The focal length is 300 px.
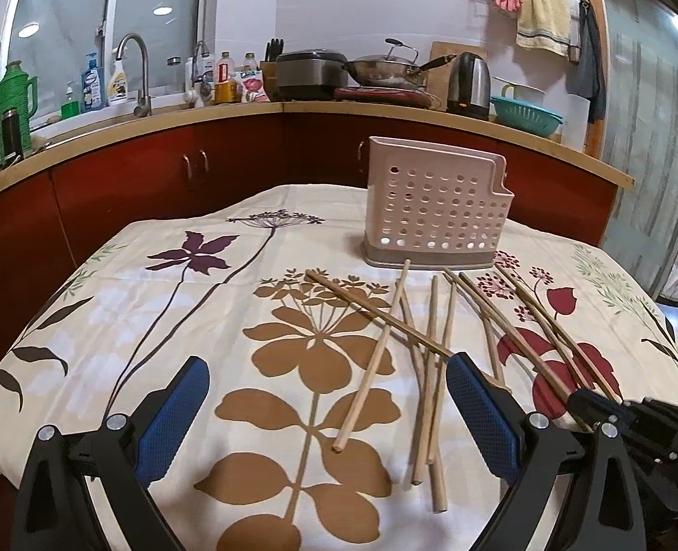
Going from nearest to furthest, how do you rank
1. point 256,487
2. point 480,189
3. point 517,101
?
point 256,487
point 480,189
point 517,101

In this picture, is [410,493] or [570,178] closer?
[410,493]

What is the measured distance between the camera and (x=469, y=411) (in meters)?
0.091

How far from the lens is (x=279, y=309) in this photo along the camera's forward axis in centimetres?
27.8

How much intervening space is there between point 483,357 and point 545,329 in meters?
0.100

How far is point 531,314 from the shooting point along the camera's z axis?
0.288m

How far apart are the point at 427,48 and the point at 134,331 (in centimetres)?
144.7

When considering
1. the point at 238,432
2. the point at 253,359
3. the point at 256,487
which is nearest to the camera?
the point at 256,487

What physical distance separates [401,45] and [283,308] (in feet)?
3.290

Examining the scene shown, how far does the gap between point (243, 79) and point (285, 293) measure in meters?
1.168

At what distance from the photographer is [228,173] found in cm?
82.0

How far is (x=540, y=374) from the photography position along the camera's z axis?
0.213 metres

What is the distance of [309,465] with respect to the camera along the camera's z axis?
15.5 centimetres

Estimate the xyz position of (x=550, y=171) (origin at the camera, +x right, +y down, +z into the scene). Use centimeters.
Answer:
(54.7, -26.7, 58.0)

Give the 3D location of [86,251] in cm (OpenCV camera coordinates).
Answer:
(-60.0, -5.9, 50.9)

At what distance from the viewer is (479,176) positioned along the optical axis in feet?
0.951

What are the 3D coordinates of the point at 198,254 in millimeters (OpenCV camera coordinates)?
(-185, -28, 357)

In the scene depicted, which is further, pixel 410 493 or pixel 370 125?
pixel 370 125

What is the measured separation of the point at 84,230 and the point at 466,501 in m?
0.801

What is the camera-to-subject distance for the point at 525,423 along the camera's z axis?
0.214 ft

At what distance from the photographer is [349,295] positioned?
29.4cm

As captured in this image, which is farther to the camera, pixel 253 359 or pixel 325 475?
pixel 253 359

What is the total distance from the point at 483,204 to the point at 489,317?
13.3 centimetres
